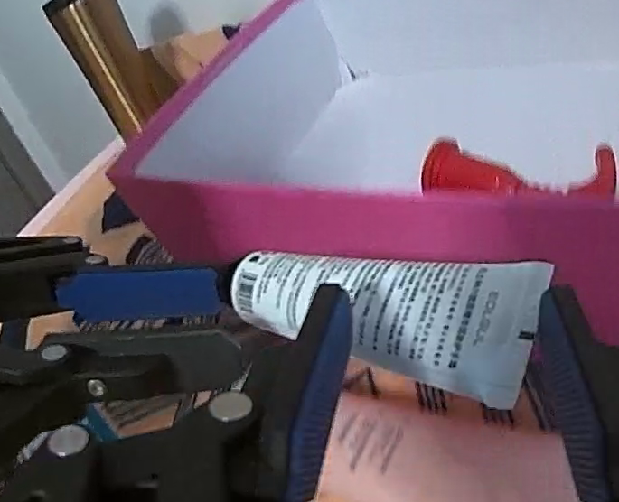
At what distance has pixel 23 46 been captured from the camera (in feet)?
3.582

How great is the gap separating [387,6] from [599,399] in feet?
1.269

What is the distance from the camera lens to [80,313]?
184 mm

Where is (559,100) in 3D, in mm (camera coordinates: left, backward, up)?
(-164, -331, 98)

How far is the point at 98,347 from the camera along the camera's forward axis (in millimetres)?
134

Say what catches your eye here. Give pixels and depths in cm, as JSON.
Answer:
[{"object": "box", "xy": [426, 227], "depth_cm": 18.7}, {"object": "tube", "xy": [407, 326], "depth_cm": 12.9}]

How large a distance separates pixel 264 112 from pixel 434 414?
26.8 centimetres

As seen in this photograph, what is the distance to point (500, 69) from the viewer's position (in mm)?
386

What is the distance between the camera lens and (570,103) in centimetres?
32.5

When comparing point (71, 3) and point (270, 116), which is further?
point (71, 3)

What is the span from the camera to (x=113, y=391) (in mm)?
131

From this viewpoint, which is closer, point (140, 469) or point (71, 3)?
point (140, 469)

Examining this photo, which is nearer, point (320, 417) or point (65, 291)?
point (320, 417)

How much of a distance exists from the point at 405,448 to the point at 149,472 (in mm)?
149

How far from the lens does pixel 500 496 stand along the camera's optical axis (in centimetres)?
18.2

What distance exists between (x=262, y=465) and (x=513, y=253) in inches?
5.01

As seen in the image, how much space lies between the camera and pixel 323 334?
100 mm

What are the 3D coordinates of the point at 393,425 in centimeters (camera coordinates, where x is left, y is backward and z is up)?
(-3.1, -21.6, -7.1)
